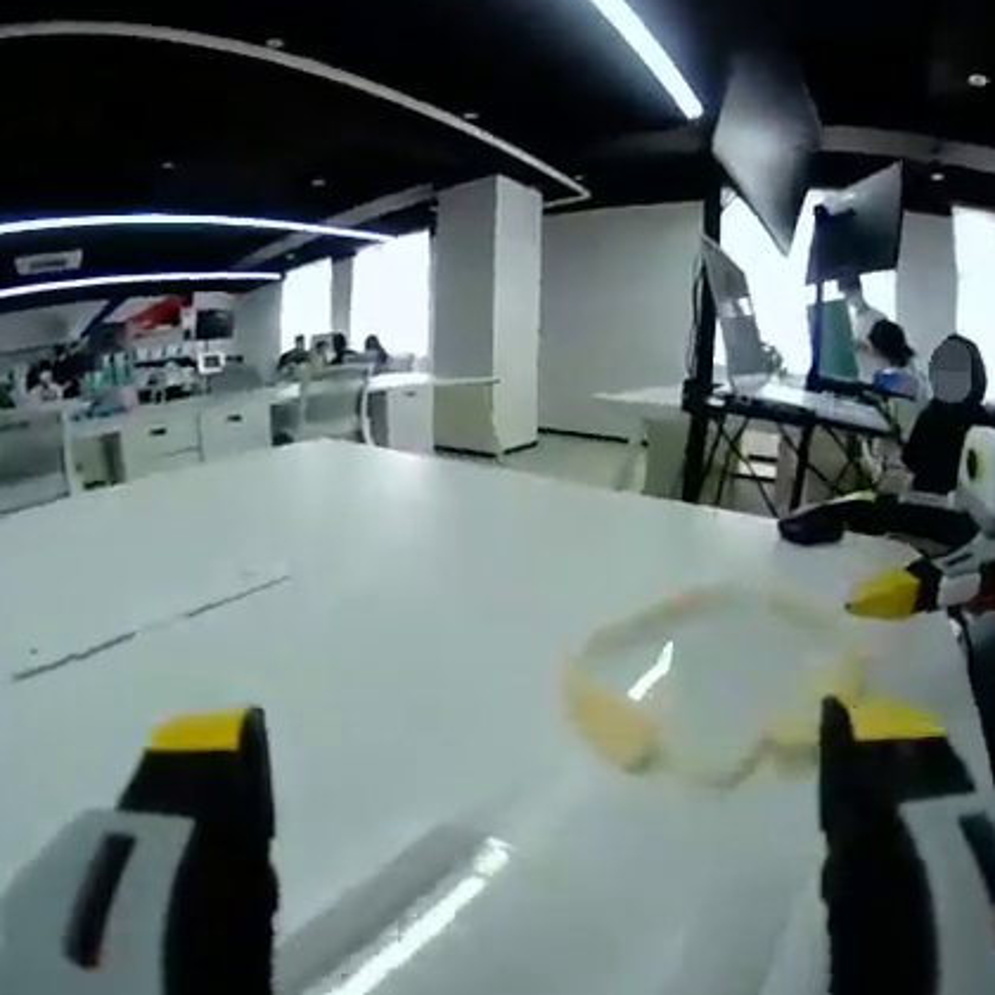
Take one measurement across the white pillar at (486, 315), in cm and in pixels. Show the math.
Actual size ~ 104.5 cm
Endpoints: (432, 315), (538, 315)
Size in the image = 538 - 432 = 106 px
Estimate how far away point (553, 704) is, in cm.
28.1
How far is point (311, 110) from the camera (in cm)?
250.8
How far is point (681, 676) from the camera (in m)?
0.30
